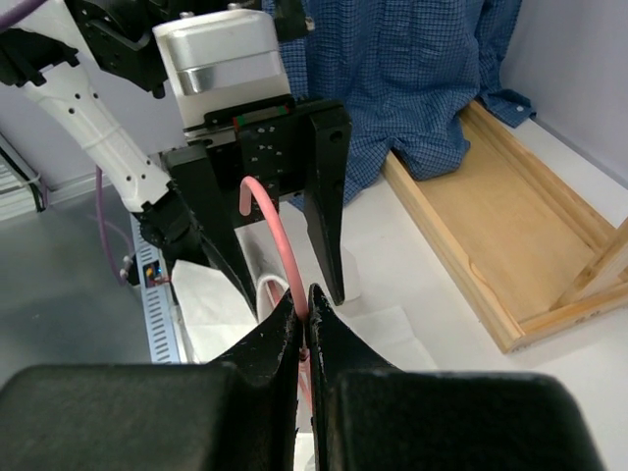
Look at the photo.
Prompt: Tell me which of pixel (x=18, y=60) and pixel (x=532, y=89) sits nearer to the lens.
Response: Checking pixel (x=18, y=60) against pixel (x=532, y=89), the one with less depth is pixel (x=18, y=60).

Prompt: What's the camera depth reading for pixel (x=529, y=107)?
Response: From the lens, pixel (x=529, y=107) is about 31.9 in away.

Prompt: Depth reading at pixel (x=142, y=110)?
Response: Pixel (x=142, y=110) lies at roughly 30.7 in from the camera.

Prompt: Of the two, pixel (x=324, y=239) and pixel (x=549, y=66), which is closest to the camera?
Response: For pixel (x=324, y=239) versus pixel (x=549, y=66), closer to the camera is pixel (x=324, y=239).

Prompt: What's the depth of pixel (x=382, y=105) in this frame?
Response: The camera is separated from pixel (x=382, y=105) by 30.5 in.

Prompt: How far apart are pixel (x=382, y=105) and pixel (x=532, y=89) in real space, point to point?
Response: The distance separating pixel (x=382, y=105) and pixel (x=532, y=89) is roughly 13.1 in.

